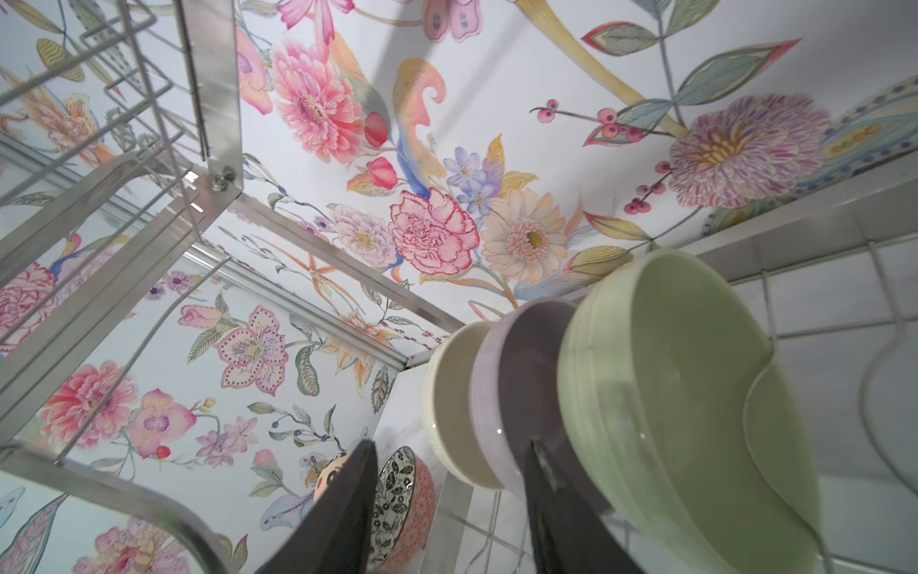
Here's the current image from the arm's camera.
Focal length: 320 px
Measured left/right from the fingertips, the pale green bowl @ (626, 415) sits 5.9cm right.
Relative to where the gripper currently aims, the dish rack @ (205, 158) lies 18.6cm left and 4.9cm up.
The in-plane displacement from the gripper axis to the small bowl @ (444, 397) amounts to 0.1cm right and 8.8cm down.
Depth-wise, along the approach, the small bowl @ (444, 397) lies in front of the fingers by 10.3cm.
